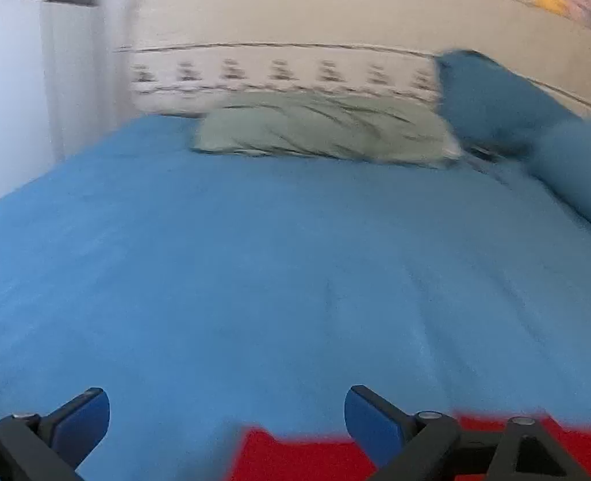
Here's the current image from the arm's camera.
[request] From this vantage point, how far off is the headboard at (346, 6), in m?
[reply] 1.237m.
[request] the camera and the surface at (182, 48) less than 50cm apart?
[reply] Nope.
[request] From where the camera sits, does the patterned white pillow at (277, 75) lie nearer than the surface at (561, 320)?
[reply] Nope.
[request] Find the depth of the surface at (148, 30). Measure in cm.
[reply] 126.6cm.
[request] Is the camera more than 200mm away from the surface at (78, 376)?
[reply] Yep.
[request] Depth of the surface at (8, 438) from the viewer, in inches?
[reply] 2.8in.
